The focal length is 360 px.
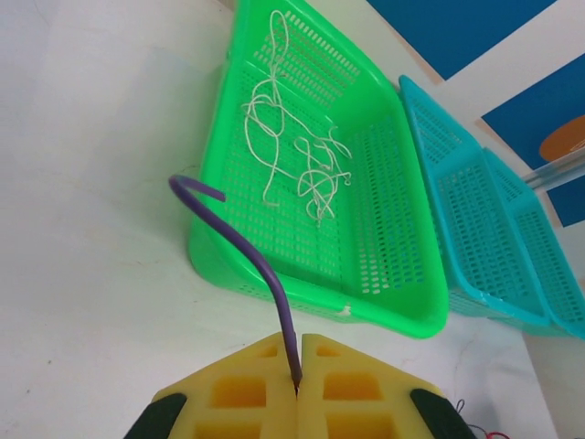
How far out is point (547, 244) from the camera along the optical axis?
76.1 centimetres

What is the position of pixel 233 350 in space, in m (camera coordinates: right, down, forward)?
(-0.047, 0.104, 0.282)

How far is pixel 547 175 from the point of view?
0.80 m

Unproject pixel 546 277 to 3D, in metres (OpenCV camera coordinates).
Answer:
(0.526, 0.122, 0.739)

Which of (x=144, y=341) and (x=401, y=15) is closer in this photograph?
(x=144, y=341)

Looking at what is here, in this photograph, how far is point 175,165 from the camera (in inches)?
12.73

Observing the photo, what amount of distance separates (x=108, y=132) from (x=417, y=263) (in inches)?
12.23

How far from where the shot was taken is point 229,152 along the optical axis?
1.198ft

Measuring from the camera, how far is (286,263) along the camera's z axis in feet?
1.16

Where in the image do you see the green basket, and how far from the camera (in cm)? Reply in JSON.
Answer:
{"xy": [384, 315], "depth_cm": 26.7}

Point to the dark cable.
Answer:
(266,267)

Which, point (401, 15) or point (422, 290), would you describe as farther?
point (401, 15)

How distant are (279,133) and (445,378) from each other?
375mm

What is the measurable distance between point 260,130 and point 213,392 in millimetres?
373

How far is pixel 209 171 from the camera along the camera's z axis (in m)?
0.22

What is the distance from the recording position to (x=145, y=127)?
31.8 cm

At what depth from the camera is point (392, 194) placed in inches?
16.70

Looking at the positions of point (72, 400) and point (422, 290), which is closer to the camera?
point (72, 400)

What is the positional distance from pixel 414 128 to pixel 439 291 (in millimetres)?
226
